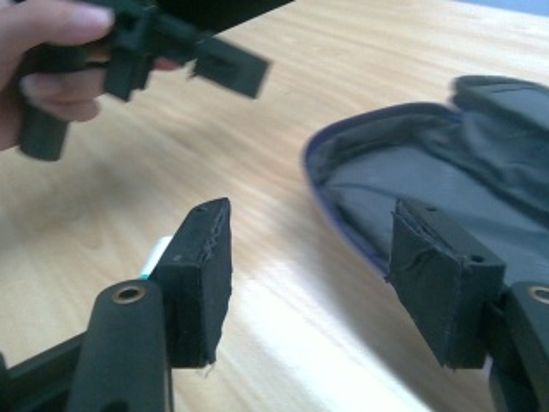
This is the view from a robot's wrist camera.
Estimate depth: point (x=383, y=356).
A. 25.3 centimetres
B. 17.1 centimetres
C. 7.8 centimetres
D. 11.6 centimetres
B. 17.1 centimetres

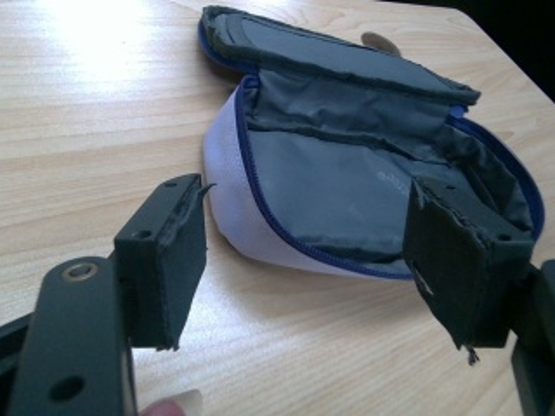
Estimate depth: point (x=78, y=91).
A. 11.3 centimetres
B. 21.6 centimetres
B. 21.6 centimetres

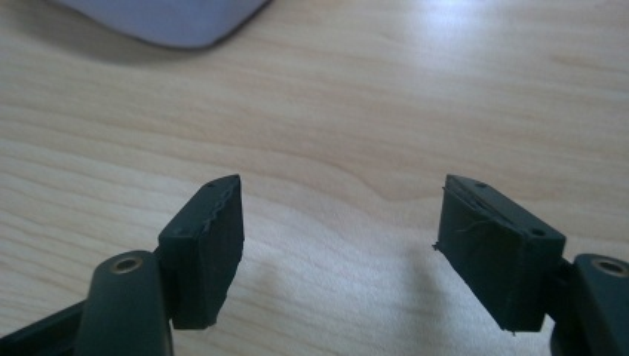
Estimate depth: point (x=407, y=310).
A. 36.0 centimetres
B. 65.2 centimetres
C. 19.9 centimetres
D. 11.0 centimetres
D. 11.0 centimetres

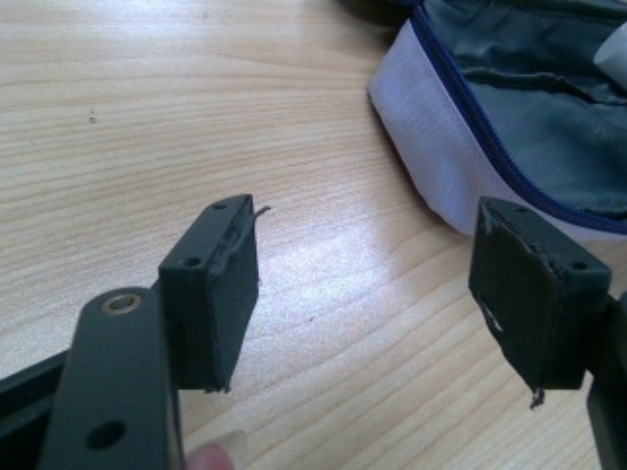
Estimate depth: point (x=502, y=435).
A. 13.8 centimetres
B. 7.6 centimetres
A. 13.8 centimetres

